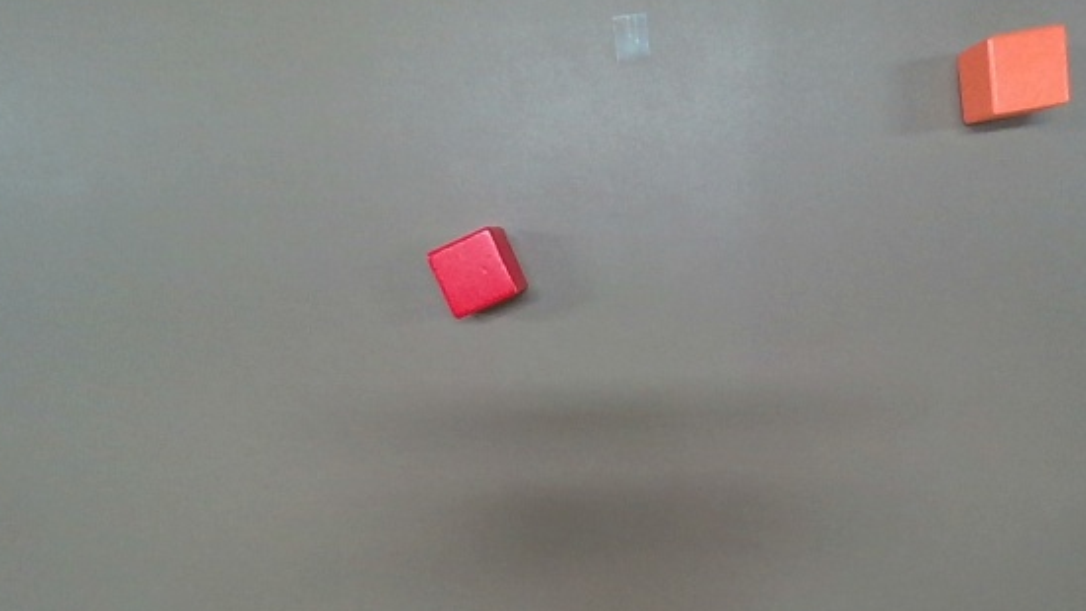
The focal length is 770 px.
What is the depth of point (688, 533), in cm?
59.7
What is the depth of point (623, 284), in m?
0.565
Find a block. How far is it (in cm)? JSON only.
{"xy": [1016, 75], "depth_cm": 49.2}
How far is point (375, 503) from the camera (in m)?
0.602
